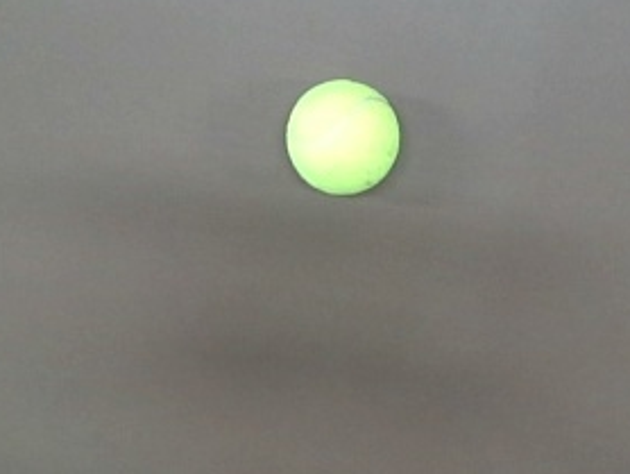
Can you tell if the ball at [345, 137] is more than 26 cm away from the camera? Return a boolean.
true
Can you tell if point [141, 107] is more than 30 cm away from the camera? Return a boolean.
true
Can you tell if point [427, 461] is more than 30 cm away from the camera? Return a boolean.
true
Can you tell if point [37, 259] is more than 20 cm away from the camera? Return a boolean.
true
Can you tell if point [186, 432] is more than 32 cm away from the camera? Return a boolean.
true
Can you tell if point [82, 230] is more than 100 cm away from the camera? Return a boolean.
false
